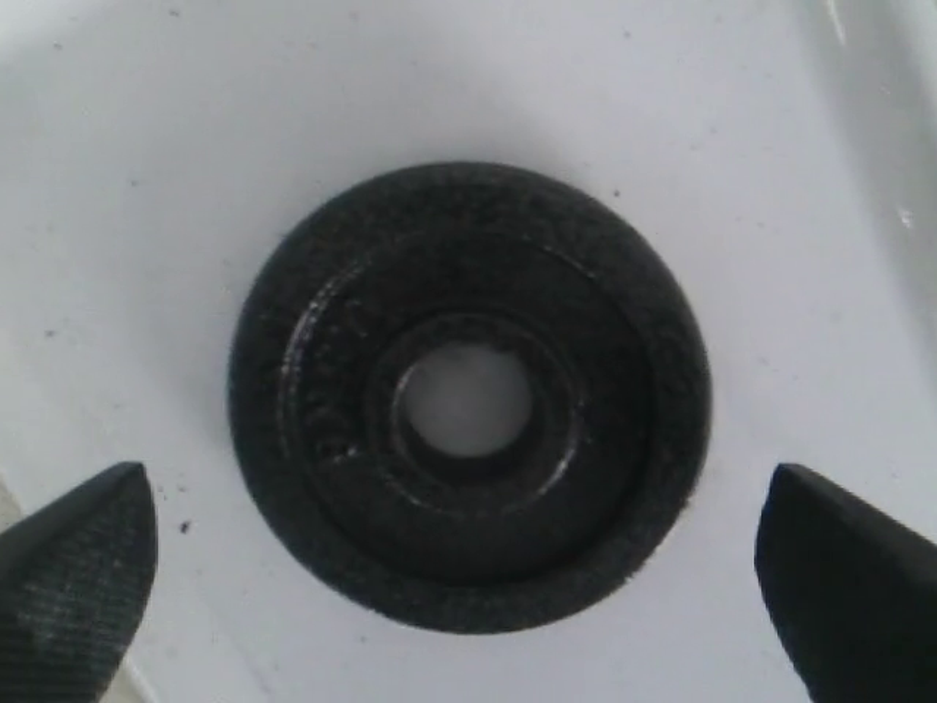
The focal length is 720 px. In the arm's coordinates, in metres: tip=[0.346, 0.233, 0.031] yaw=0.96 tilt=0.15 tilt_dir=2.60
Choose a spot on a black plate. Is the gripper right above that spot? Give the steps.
Black plate: pixel (615, 337)
Where the gripper would land: (463, 448)
Error right in the image ~ 0.028 m
Error up in the image ~ 0.026 m
Image right, in the arm's axes = (cos(yaw), sin(yaw)) = (cos(0.96), sin(0.96)) = (0.574, 0.819)
Image up, in the arm's axes = (-sin(yaw), cos(yaw)) = (-0.819, 0.574)
Move = error right * image right + error up * image up = 0.028 * (0.574, 0.819) + 0.026 * (-0.819, 0.574) = (-0.005, 0.038) m
Target = tip + move = (0.346, 0.233) + (-0.005, 0.038) = (0.341, 0.271) m
Distance to move = sqrt((-0.005)**2 + 0.038**2) = 0.038 m
Lined up (within 0.02 m)? 0.038 >= 0.02, so no
